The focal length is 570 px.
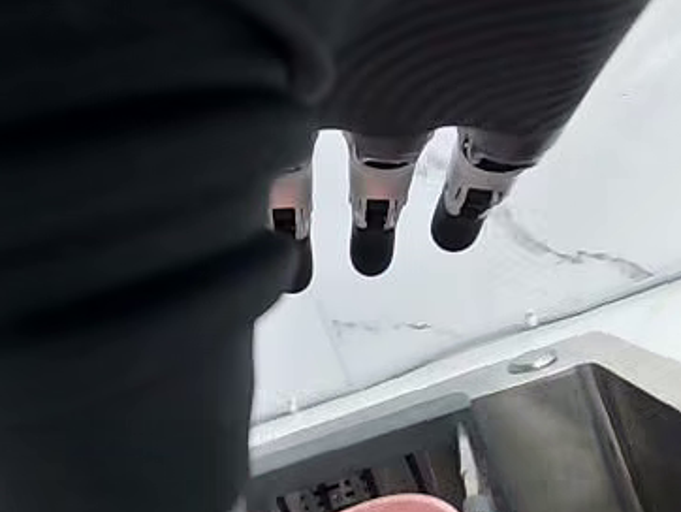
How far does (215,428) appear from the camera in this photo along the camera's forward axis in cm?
6.3

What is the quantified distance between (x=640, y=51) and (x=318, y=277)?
0.30 m

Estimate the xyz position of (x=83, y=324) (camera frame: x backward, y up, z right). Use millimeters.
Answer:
(-51, -6, -24)

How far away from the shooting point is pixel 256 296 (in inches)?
2.49

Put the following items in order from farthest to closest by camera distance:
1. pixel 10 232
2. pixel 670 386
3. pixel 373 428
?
1. pixel 373 428
2. pixel 670 386
3. pixel 10 232

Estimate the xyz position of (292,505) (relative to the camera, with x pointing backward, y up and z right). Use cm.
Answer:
(-33.4, -15.2, -2.9)

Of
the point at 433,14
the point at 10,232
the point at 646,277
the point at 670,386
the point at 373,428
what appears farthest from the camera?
the point at 646,277

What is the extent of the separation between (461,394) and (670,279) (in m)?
0.24

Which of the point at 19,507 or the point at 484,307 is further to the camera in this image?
the point at 484,307

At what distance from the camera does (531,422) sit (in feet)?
1.02

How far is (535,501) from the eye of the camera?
30.9cm

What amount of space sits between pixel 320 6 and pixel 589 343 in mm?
290

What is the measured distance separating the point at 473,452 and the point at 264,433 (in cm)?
25.4

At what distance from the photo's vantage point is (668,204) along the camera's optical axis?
462mm

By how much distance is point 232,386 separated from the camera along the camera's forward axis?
64 millimetres

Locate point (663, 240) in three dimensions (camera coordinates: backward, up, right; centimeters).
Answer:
(-46.5, 1.1, 24.8)

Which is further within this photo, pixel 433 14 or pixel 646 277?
pixel 646 277

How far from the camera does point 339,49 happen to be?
7.3cm

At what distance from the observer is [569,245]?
1.546ft

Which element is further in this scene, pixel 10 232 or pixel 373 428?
pixel 373 428

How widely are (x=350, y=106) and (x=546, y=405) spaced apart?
26.5 cm

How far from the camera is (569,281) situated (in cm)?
47.2

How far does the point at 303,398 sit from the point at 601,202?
0.29 metres
